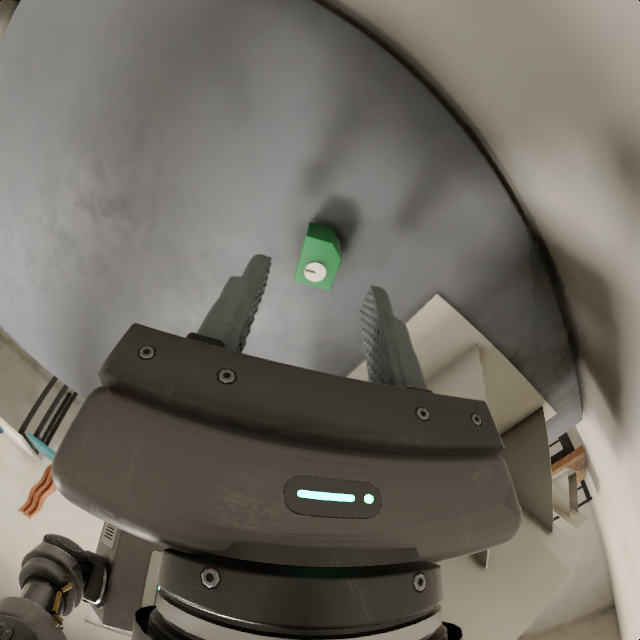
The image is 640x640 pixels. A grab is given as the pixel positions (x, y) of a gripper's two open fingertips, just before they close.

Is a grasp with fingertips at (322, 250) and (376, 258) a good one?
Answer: No

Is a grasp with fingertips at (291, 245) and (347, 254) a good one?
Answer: Yes

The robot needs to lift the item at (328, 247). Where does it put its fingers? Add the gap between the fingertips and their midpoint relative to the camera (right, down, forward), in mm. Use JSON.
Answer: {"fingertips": [[287, 240], [351, 260]], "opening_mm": 49, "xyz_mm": [0, -50, 190]}

